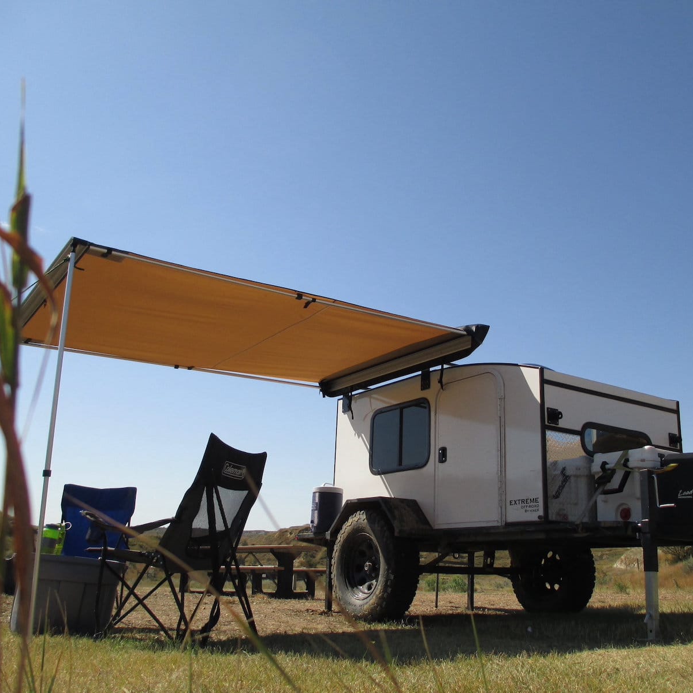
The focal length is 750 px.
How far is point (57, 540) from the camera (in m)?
6.01
